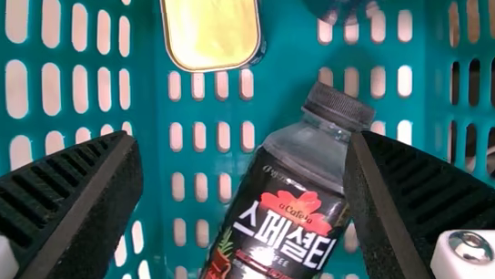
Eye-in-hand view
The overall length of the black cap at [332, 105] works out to 0.038 m.
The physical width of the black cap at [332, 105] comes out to 0.017 m.
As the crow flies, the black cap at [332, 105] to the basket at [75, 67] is 0.141 m.
